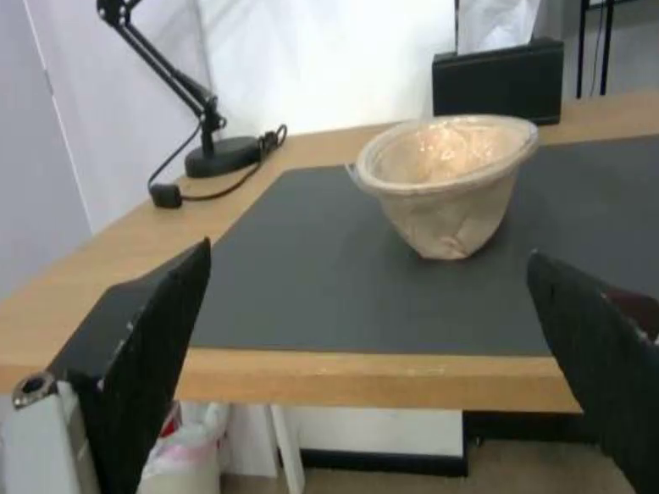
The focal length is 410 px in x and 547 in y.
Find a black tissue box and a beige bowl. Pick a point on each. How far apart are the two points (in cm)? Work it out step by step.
Black tissue box: at (515, 80), depth ≈ 63.7 cm
Beige bowl: at (434, 199), depth ≈ 29.8 cm
Gap in the image plane ≈ 27.7 cm
Depth gap = 63.7 - 29.8 = 33.9 cm
Total distance = sqrt(gap in the image plane^2 + depth gap^2) = sqrt(27.7^2 + 33.9^2) = 43.8 cm
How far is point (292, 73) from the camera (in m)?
0.858
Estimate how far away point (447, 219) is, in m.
0.319
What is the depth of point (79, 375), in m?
0.078
